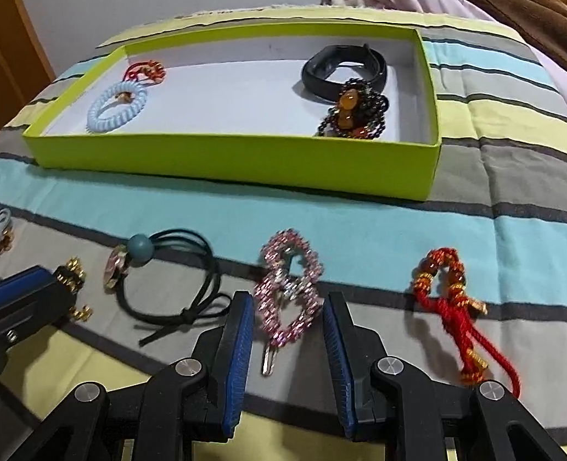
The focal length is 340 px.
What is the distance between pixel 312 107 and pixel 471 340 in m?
0.164

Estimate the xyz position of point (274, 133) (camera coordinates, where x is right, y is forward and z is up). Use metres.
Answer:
(-0.005, 0.194, 0.057)

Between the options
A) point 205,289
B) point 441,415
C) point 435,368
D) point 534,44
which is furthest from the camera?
point 534,44

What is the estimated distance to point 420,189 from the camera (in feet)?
0.472

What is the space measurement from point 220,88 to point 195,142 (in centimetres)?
10.6

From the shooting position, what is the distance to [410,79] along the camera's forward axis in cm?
21.4

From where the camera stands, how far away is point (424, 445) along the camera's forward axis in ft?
0.172

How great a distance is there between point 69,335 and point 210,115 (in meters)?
0.163

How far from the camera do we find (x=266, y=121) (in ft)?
0.665

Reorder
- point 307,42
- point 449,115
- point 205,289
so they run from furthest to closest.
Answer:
point 307,42 > point 449,115 > point 205,289

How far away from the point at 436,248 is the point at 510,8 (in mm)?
545

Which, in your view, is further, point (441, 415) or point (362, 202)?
point (362, 202)

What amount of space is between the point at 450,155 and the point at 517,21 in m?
0.462

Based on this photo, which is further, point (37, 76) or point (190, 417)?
point (37, 76)

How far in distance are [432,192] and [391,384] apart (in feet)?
0.354

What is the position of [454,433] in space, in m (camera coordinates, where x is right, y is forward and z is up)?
(0.042, 0.065, -0.051)

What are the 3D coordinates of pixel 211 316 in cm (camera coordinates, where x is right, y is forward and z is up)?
(-2.9, 13.0, -3.5)

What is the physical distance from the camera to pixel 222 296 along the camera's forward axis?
0.136 metres

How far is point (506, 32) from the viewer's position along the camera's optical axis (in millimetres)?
271

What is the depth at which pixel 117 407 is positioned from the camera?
2.64 inches

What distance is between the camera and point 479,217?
0.455 feet

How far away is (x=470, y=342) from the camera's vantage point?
9.9 centimetres

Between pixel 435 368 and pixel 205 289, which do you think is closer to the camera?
pixel 435 368
